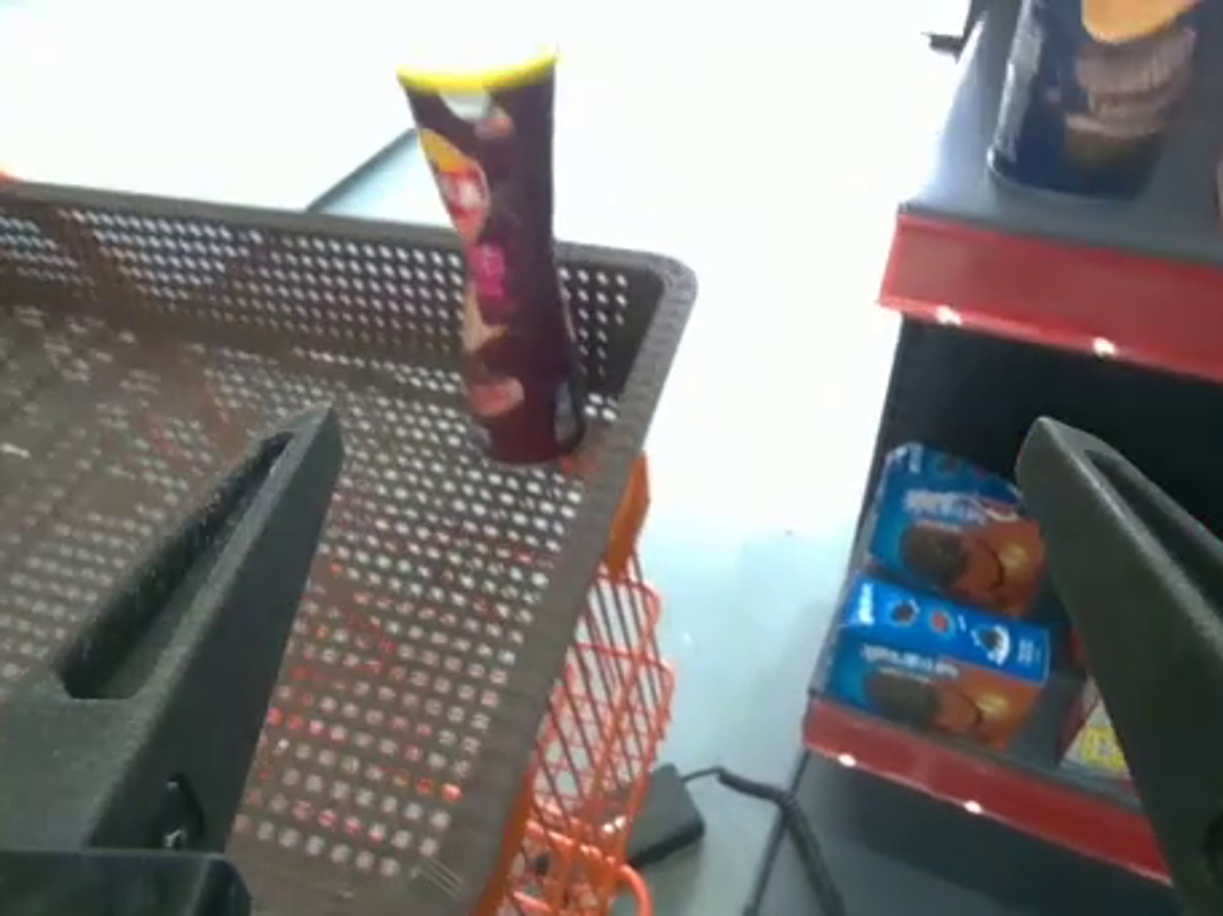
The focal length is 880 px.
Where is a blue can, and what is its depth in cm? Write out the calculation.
Position in the image: (1101, 54)
Endpoints: (1007, 72), (1175, 105)
Size in pixels = sqrt((1175 - 1007)^2 + (105 - 72)^2) = 171 px
True size: about 6.6 cm
Depth = focal length * true size / size in pixels = 880 * 6.6 / 171 = 34.0 cm
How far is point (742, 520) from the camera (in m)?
1.533
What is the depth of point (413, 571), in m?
0.438
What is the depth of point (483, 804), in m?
0.289
